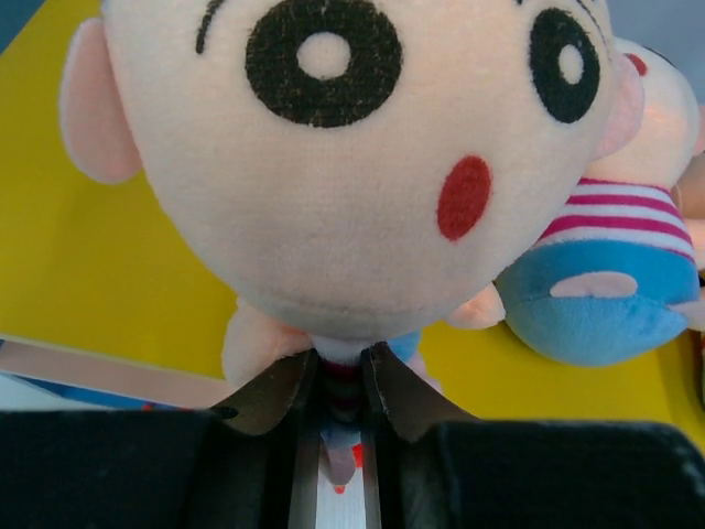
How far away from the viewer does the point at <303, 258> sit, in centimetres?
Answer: 7.5
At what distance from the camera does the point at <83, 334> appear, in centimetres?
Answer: 17.6
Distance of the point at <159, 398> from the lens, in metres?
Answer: 0.293
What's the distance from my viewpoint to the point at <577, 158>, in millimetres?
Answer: 79
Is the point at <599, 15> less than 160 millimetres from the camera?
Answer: Yes
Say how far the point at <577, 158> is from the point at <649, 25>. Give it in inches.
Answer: 13.1
